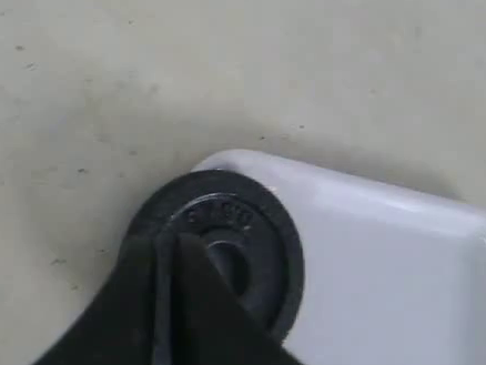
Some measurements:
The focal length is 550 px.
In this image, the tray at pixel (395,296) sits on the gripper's right.
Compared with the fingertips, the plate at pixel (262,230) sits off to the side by 4 cm right.
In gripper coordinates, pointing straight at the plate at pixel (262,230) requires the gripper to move down.
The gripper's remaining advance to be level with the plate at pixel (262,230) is 12 cm.
